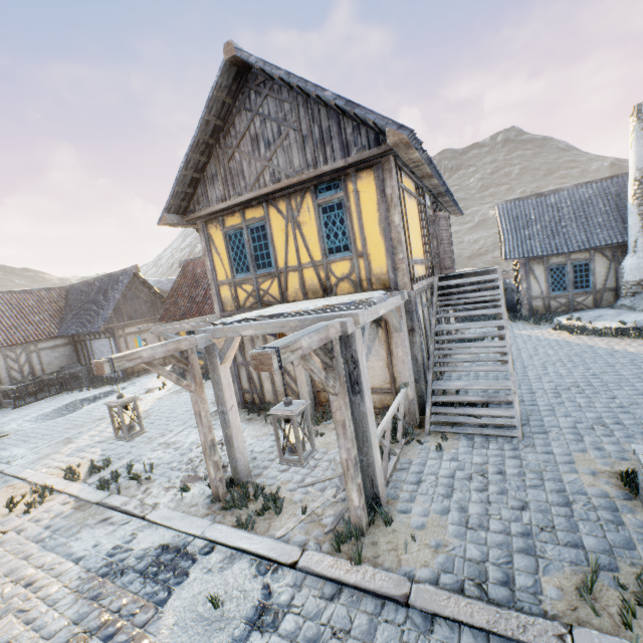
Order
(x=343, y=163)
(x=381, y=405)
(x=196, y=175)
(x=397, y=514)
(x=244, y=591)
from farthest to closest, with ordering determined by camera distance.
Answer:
(x=196, y=175) > (x=381, y=405) > (x=343, y=163) > (x=397, y=514) > (x=244, y=591)

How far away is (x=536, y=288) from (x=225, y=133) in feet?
49.4

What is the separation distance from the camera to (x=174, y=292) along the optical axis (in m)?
16.0

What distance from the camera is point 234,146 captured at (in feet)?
26.8

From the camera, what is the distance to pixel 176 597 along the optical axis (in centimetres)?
398

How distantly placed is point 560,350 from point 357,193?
875cm

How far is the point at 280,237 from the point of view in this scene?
27.5ft

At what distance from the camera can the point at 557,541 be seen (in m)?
3.88

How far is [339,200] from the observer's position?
7496 millimetres

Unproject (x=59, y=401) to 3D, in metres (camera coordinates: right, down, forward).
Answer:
(-12.49, 3.81, 15.34)

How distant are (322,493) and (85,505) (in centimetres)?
476

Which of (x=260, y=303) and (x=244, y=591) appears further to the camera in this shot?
(x=260, y=303)

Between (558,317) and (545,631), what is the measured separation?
1425cm

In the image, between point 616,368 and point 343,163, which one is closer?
point 343,163

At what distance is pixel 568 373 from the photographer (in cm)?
869

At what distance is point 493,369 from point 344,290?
3828 millimetres

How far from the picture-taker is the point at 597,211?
575 inches

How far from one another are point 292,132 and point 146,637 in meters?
8.86

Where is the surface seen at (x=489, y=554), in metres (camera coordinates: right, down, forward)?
(2.02, 2.79, 3.85)

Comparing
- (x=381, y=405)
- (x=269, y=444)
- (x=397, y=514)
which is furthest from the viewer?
(x=381, y=405)

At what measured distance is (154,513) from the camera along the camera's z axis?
220 inches

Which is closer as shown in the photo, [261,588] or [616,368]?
[261,588]

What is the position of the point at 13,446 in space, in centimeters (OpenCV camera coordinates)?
(-983, 399, 1027)
